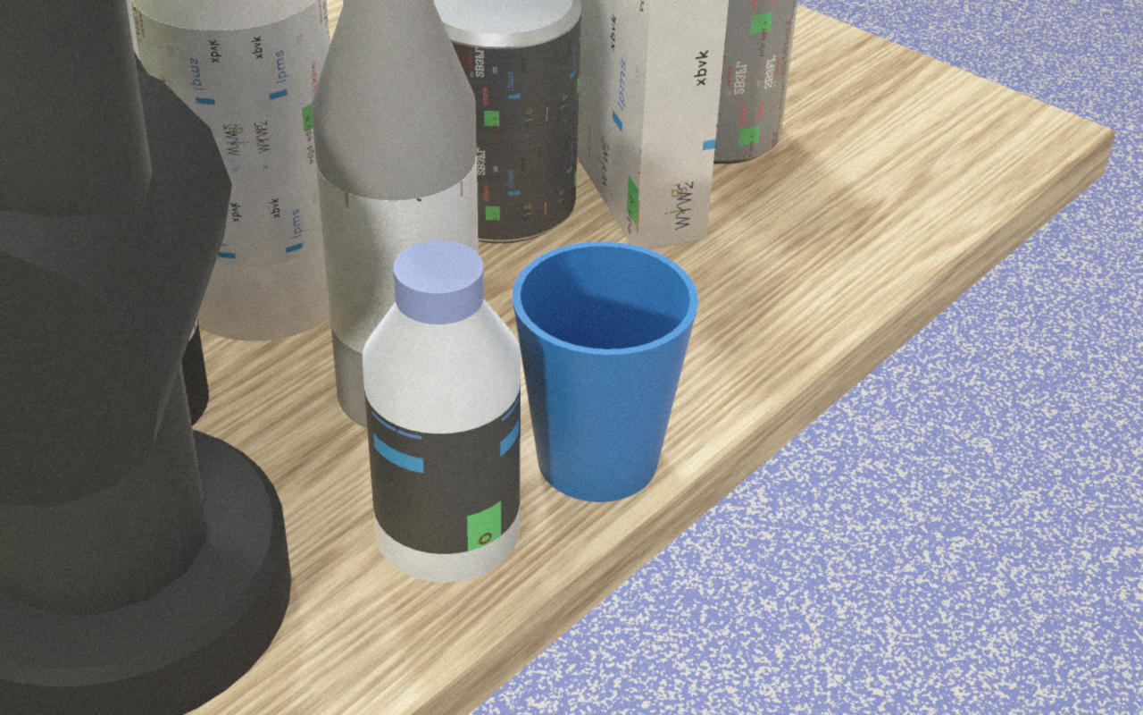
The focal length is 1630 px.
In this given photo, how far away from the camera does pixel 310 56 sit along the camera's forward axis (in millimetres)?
640

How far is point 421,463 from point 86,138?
176 mm

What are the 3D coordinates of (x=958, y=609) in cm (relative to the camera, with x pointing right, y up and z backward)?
(43.5, -28.3, -182.8)

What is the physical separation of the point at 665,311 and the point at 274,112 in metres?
0.173

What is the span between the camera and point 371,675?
0.566 metres

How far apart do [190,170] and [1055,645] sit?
1.492 metres

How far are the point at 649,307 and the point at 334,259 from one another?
0.123 meters

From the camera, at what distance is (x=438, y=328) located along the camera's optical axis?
21.32 inches

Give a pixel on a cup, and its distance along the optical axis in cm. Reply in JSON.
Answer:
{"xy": [598, 390], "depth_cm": 58.8}

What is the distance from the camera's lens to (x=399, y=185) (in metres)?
0.585

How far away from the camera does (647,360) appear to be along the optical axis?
0.581m

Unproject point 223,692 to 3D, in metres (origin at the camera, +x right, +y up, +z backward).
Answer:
(-0.120, -0.115, -0.559)

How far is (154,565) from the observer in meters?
0.539

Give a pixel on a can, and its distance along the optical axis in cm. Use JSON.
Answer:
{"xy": [521, 109], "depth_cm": 71.8}

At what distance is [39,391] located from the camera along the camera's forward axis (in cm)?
45.5

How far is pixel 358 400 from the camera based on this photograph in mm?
657

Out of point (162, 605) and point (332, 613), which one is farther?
point (332, 613)

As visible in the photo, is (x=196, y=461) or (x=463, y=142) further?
(x=463, y=142)
